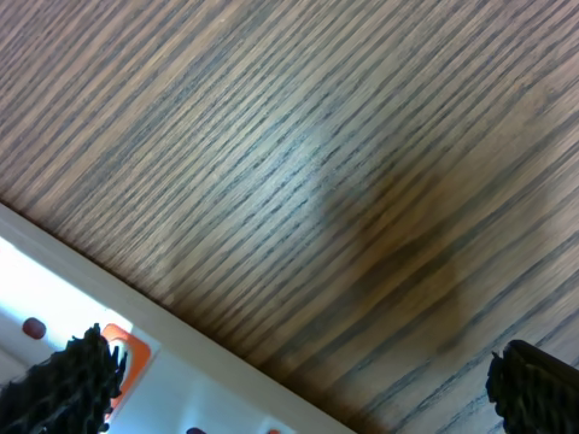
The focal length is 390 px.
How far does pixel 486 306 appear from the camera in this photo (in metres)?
0.112

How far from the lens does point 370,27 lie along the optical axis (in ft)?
0.376

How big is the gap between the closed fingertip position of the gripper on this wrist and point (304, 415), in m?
0.030

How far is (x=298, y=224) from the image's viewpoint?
0.399 feet

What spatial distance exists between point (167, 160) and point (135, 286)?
0.043m

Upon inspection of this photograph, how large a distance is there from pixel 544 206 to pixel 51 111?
0.159m

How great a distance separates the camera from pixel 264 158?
0.123 meters

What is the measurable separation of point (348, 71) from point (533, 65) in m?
0.053

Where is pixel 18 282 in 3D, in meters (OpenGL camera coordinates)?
(-0.077, -0.019, -0.116)

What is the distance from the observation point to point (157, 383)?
0.109m

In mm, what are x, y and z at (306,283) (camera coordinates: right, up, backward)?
(6, -21, -122)

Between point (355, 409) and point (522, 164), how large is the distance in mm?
89

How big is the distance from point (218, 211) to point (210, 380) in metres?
0.050

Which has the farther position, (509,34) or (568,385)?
(509,34)

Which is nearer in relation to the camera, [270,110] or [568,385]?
[568,385]

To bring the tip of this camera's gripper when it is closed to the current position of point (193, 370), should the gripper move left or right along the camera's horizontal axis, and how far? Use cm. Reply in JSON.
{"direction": "left", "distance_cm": 3.2}

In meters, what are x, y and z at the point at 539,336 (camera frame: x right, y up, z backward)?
(0.073, -0.035, -0.109)

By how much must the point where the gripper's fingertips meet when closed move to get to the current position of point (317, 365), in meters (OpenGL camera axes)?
(0.003, -0.012, -0.028)

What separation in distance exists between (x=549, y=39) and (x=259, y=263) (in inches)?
4.21

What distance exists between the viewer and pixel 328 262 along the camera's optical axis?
0.120m

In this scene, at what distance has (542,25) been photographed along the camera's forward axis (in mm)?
105

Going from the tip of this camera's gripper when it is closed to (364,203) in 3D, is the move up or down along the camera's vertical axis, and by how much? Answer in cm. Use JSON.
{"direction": "up", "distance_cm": 3.9}

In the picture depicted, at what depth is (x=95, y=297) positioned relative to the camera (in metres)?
0.117

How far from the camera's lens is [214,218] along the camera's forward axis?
0.416 feet
